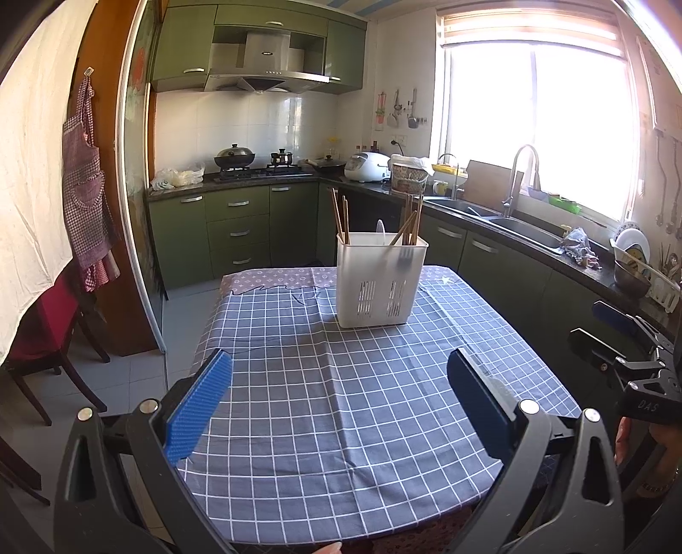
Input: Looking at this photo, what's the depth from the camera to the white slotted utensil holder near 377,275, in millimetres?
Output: approx. 413 millimetres
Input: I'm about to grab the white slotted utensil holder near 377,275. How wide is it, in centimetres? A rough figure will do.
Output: approx. 14 centimetres
